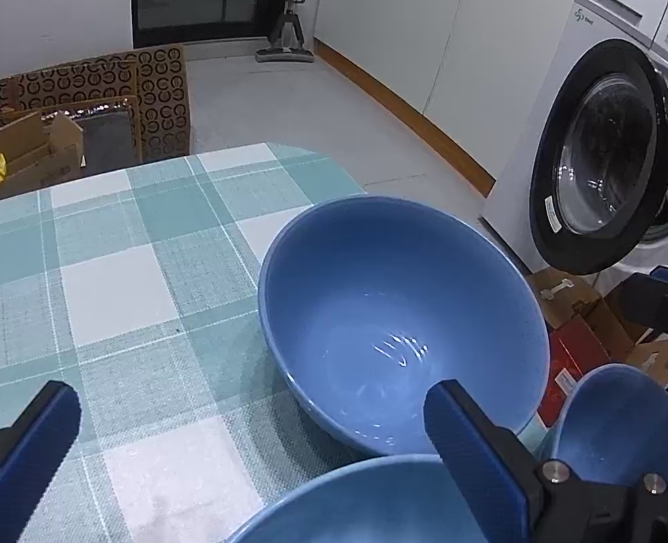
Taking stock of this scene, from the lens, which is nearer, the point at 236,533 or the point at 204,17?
the point at 236,533

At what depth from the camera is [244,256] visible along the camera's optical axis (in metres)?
0.319

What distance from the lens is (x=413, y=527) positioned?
0.175 meters

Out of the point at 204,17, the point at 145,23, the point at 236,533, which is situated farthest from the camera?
the point at 204,17

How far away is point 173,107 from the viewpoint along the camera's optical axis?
0.947 meters

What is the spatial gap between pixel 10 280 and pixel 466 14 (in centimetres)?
133.9

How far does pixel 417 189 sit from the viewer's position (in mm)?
1236

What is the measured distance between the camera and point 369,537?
0.581 feet

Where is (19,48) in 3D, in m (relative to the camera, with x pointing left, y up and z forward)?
(0.704, 0.532, 0.649)

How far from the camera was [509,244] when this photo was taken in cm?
111.9

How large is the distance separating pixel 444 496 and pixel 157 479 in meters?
0.154

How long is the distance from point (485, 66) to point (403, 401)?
1.170 m

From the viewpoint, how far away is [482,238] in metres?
0.264

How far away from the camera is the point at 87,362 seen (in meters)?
0.229

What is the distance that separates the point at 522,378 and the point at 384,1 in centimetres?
155.4

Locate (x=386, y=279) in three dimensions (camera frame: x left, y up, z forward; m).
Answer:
(-0.038, -0.006, 0.291)

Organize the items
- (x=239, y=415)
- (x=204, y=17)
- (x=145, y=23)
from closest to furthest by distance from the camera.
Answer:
(x=239, y=415), (x=145, y=23), (x=204, y=17)

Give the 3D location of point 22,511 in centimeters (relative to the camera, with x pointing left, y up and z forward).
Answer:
(6.3, -5.3, 5.8)

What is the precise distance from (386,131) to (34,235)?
1336mm

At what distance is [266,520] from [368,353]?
0.531 feet

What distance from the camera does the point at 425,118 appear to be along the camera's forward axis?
4.597 feet

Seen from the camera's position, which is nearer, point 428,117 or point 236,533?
point 236,533

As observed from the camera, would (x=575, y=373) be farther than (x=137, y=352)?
Yes
